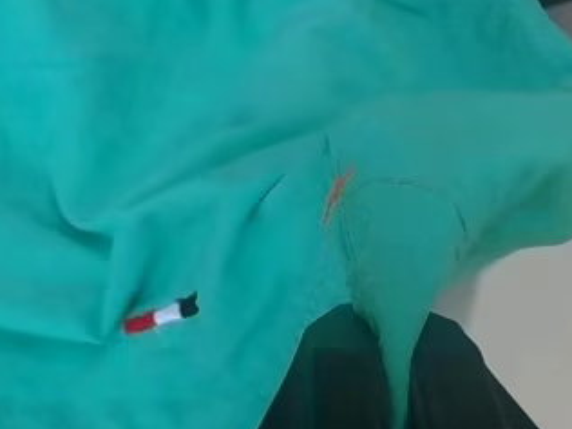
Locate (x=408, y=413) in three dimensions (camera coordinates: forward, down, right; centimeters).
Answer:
(7.0, 2.0, 1.2)

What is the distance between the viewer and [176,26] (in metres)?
0.24

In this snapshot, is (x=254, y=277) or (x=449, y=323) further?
(x=254, y=277)

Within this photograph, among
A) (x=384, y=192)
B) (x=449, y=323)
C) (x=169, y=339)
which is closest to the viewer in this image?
(x=449, y=323)

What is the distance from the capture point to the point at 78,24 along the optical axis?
233mm

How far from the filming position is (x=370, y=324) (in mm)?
78

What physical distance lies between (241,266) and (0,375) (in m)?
0.06

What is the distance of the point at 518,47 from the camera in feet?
0.78

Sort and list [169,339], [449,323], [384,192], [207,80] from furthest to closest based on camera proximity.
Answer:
1. [207,80]
2. [169,339]
3. [384,192]
4. [449,323]

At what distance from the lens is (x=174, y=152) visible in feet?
0.69

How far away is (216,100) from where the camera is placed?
0.23 metres

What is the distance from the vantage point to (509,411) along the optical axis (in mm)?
68

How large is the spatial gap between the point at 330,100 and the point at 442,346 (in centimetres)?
15.9

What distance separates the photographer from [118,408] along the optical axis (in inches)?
6.51

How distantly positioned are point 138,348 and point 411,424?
0.12m

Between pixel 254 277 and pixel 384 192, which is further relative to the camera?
pixel 254 277

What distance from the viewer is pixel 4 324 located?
0.572 ft

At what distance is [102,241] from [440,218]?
0.386 feet

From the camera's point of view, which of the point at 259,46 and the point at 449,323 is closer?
the point at 449,323

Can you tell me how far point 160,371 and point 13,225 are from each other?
59mm

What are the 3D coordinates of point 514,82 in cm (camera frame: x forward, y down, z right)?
(23.3, -4.3, 7.5)

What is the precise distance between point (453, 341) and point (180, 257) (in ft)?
0.38

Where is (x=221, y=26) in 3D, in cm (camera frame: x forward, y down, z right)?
(24.5, -6.3, -2.1)
